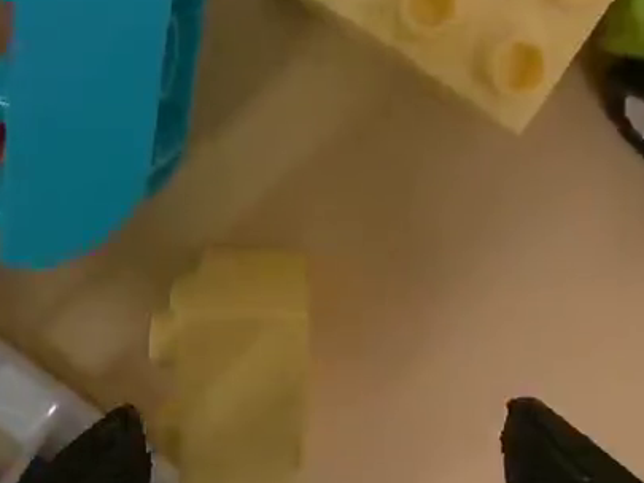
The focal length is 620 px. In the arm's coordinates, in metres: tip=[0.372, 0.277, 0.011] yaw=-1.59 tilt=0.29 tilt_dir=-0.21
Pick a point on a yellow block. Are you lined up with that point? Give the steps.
Yellow block: pixel (240, 420)
Going straight down, the gripper lands at: (318, 352)
Offset right in the picture ≈ -0.013 m
Offset up in the picture ≈ 0.002 m
Picture right, in the arm's axes = (cos(yaw), sin(yaw)) = (cos(-1.59), sin(-1.59)) = (-0.019, -1.000)
Picture up, in the arm's axes = (-sin(yaw), cos(yaw)) = (1.000, -0.019)
Move = offset right · picture right + offset up · picture up = -0.013 · (-0.019, -1.000) + 0.002 · (1.000, -0.019) = (0.002, 0.013) m
New position = tip + move = (0.372, 0.277) + (0.002, 0.013) = (0.374, 0.290) m
Distance to move = √(0.002² + 0.013²) = 0.013 m
Lined up (within 0.02 m)? 0.013 < 0.02, so yes
